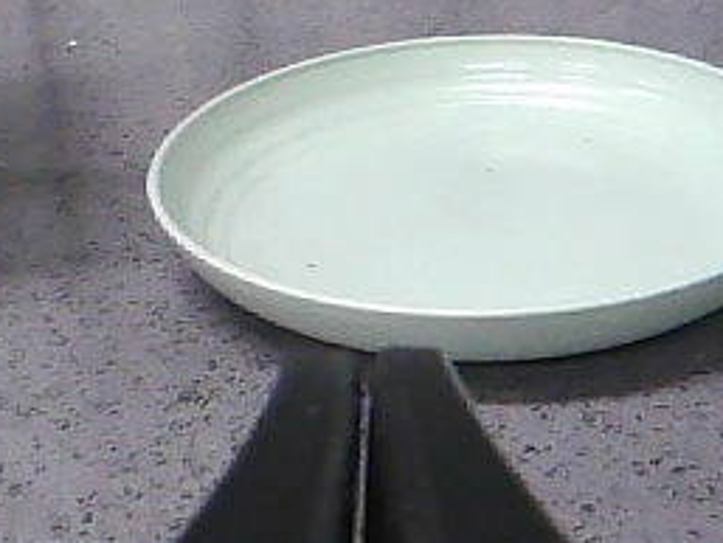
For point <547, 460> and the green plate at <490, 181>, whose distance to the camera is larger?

the green plate at <490, 181>

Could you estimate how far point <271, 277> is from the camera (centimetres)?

40.0 centimetres

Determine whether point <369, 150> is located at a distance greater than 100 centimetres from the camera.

nope

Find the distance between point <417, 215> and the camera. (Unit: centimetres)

42.8 centimetres

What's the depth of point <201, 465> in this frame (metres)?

0.335 metres

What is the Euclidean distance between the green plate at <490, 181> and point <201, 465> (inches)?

6.0 inches

